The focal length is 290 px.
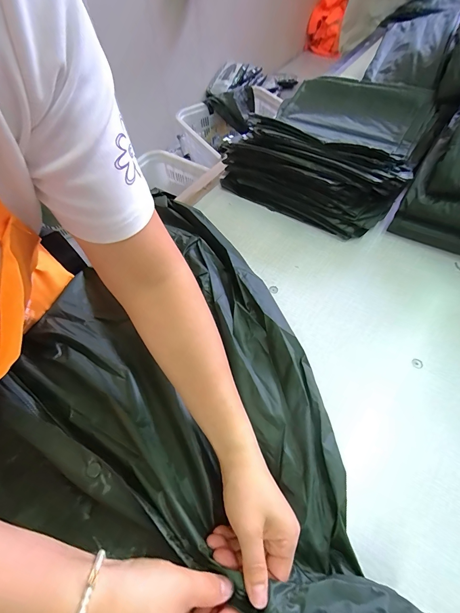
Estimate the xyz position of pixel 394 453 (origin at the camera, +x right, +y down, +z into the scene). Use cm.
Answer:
(19.1, 17.1, 34.3)

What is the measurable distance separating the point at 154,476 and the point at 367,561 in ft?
0.74

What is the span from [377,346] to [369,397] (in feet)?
0.25

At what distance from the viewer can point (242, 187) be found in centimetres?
58.1

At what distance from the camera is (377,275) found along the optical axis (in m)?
0.48

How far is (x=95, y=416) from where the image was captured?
0.34 m

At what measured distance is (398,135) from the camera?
0.60 meters

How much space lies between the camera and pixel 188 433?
333 millimetres

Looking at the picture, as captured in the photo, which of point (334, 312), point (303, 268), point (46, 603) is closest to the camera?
point (46, 603)

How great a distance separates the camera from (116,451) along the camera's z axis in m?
0.32

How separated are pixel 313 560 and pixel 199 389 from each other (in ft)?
0.65

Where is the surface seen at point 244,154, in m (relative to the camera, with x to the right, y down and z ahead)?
(0.028, -0.290, 0.563)

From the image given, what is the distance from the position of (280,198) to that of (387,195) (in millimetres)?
176

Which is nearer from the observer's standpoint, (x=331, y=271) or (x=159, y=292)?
(x=159, y=292)

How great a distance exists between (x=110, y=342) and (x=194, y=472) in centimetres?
20.8

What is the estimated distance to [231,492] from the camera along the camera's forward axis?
0.27 meters

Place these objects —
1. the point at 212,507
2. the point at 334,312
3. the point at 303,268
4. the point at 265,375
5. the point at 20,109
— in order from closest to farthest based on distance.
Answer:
the point at 20,109, the point at 212,507, the point at 265,375, the point at 334,312, the point at 303,268

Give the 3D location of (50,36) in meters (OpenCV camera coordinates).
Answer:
(-0.092, -0.138, 0.150)

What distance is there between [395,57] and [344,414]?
0.80 meters

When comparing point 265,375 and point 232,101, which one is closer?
point 265,375

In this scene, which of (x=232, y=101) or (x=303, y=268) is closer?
(x=303, y=268)

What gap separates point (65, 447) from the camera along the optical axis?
31.0 centimetres

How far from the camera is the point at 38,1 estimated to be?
0.14 metres
